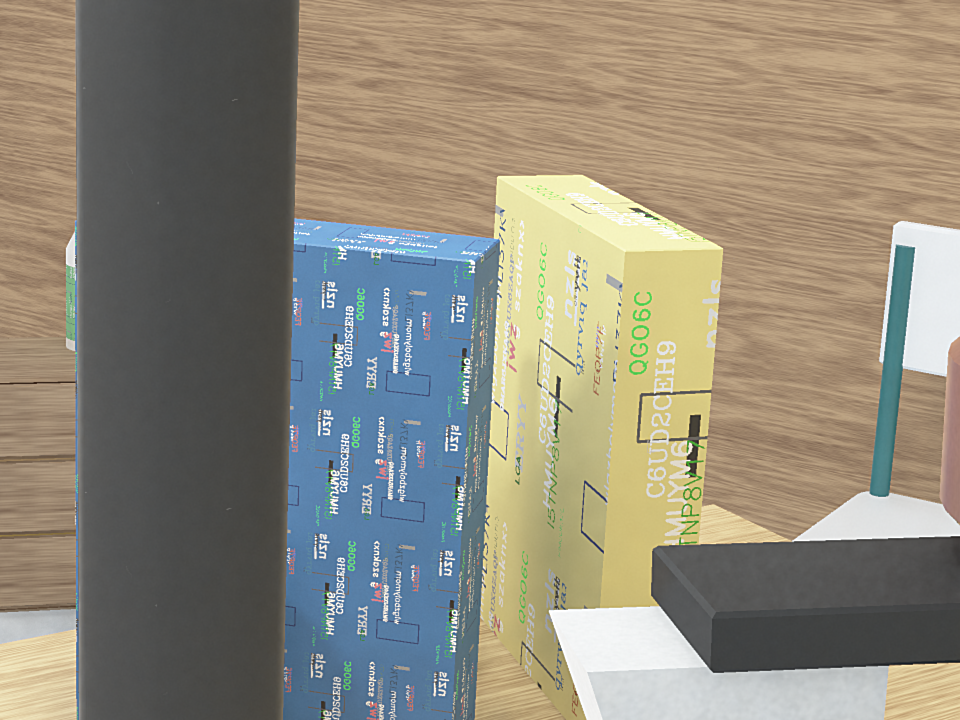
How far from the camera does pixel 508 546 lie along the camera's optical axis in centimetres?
124.6

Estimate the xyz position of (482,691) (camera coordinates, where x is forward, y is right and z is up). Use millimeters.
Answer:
(1198, 1, -191)

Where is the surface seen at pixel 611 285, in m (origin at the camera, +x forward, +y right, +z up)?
(1.077, 0.068, 0.039)

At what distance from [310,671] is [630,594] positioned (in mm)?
181

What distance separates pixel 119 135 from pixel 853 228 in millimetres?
2629

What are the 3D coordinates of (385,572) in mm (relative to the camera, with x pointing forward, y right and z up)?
(1028, -47, -105)

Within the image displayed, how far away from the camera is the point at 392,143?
3.52m

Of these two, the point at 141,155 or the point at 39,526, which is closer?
the point at 141,155

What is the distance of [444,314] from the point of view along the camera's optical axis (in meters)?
0.99

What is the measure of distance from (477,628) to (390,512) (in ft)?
0.32

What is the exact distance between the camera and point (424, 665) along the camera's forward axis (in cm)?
103.6

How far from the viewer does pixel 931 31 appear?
3.00m

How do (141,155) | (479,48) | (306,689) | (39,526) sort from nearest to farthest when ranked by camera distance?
(141,155)
(306,689)
(39,526)
(479,48)

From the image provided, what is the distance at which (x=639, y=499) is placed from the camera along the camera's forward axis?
1100mm

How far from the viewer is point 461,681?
1052 millimetres

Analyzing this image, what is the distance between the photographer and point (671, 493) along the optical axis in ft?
3.63

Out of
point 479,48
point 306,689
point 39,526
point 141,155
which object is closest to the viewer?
point 141,155

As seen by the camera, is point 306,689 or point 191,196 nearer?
point 191,196

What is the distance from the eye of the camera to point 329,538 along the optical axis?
103.1 centimetres

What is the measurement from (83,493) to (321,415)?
15.54 inches

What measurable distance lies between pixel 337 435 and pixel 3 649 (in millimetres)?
323

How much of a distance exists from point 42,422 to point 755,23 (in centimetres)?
121.1

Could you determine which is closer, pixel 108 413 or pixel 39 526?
pixel 108 413
